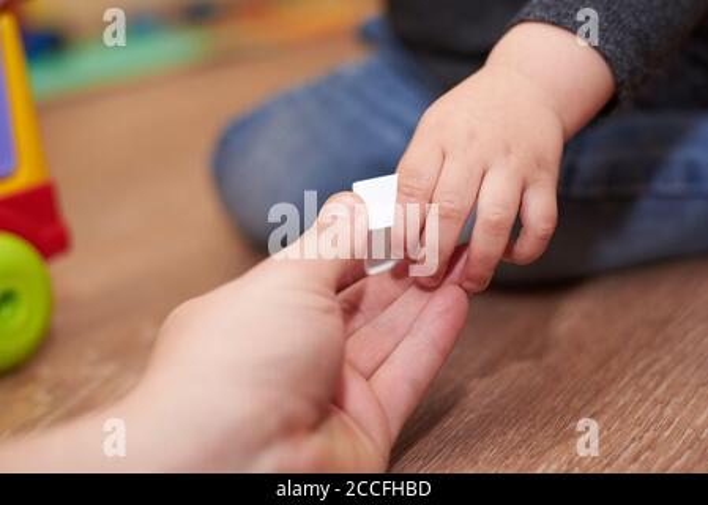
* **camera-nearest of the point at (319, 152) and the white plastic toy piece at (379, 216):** The white plastic toy piece at (379, 216).
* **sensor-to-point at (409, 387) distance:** 0.572 m.
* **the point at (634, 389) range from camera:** 0.626 m.
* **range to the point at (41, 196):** 0.713 m.
